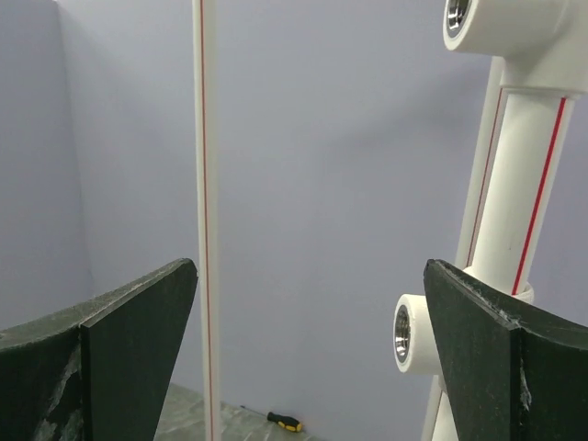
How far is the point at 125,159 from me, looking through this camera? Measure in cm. Depth: 93 centimeters.
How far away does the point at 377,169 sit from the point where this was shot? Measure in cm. 68 centimeters.
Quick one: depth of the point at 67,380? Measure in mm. It's about 80 millimeters away.
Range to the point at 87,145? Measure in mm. Roughly 973 millimeters from the viewpoint.
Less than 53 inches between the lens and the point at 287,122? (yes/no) yes
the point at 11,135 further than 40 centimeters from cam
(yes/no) yes
